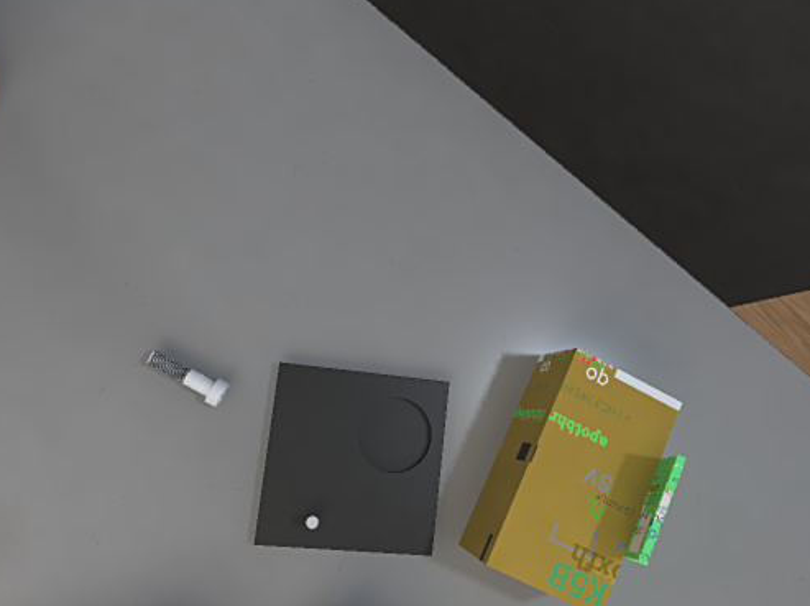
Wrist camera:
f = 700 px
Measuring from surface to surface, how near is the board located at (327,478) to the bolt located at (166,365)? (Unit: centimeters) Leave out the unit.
3

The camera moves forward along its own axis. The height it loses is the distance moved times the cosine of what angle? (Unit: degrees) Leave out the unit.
13

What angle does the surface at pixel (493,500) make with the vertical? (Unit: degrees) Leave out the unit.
0

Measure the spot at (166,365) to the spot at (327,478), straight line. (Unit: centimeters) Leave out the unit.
11

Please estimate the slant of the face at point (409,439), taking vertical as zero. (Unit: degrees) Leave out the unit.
90

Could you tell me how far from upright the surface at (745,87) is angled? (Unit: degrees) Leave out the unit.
0

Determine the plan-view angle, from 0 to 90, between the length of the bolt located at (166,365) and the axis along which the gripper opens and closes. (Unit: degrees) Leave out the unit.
28

